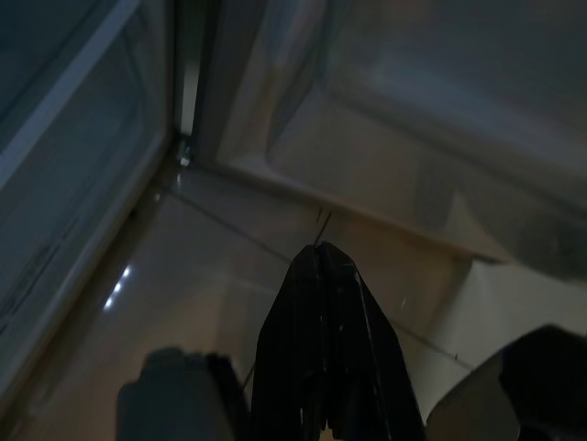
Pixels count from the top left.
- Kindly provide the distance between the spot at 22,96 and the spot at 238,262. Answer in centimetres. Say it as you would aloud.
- thirty-eight centimetres
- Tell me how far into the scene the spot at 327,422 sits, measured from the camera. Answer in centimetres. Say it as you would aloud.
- seven centimetres
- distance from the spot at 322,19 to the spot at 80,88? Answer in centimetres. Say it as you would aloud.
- eighteen centimetres
